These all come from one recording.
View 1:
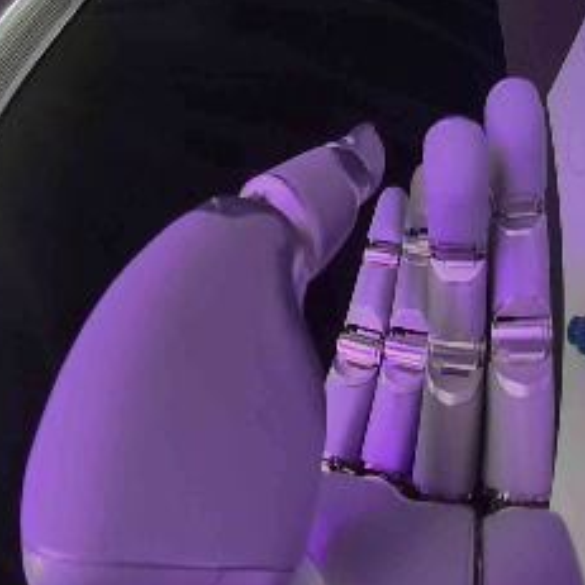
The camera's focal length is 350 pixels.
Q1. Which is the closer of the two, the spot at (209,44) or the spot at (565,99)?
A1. The spot at (565,99).

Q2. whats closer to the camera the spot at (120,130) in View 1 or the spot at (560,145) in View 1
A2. The spot at (560,145) in View 1.

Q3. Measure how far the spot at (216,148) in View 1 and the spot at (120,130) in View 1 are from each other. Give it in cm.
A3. 30.5 cm.

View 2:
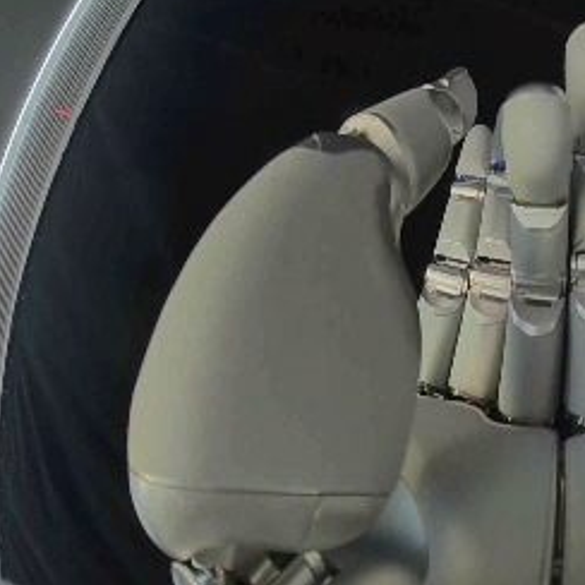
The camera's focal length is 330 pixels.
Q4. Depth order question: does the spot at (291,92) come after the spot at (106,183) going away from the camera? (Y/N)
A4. N.

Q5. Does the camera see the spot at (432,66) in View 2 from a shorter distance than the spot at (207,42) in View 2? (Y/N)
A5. Y.

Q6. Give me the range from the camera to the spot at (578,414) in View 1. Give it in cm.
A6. 17.9 cm.

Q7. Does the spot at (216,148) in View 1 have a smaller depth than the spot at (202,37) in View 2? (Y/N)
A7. Y.

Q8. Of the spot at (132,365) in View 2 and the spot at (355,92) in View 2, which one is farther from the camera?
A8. The spot at (132,365) in View 2.

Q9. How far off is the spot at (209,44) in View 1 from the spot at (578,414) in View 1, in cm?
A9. 102.7 cm.

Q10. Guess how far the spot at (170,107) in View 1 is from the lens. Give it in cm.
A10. 81.3 cm.

